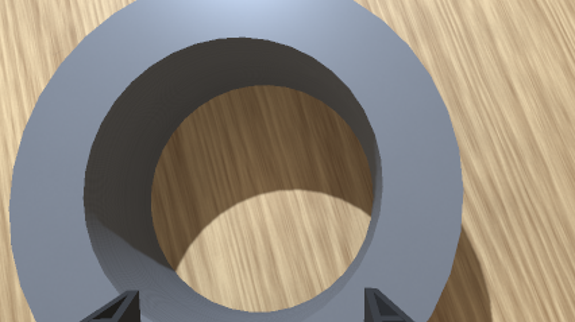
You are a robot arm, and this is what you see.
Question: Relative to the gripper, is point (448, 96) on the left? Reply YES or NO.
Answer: NO.

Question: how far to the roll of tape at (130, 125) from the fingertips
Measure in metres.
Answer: My estimate: 0.070 metres.

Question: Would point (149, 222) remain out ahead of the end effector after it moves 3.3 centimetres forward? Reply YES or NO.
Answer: YES.

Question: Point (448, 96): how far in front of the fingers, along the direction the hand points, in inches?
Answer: Something like 3.1 inches.

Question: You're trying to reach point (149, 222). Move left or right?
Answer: Point (149, 222)? left.

